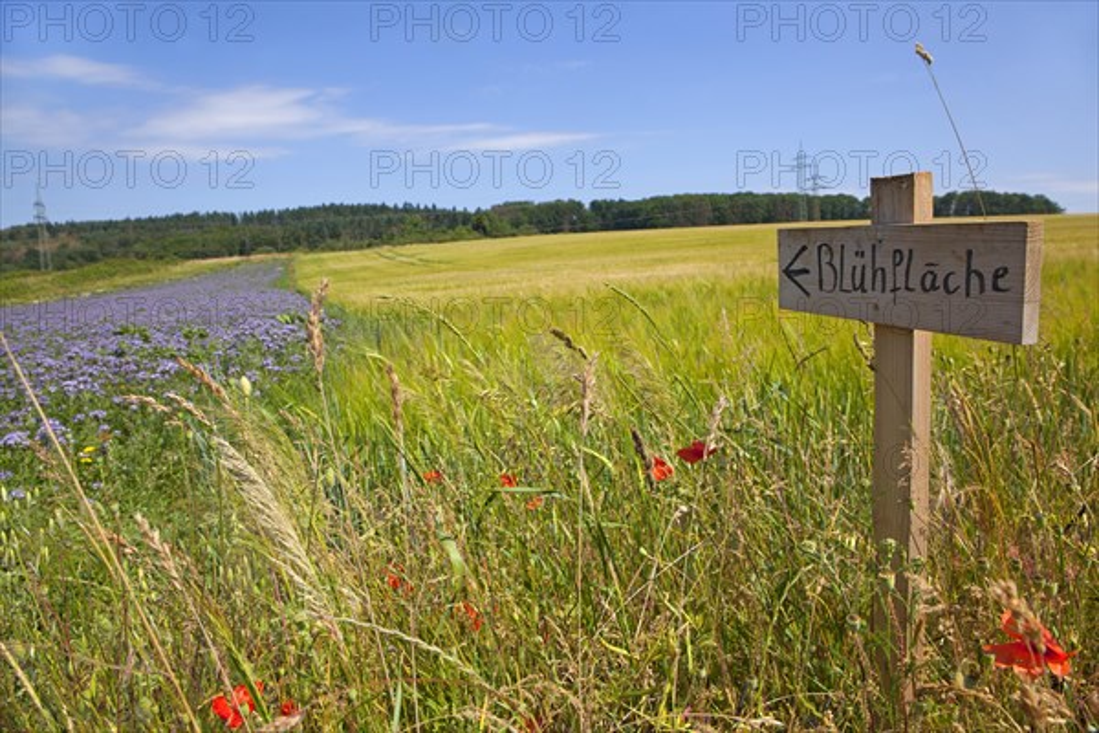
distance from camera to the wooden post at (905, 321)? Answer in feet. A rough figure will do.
5 feet
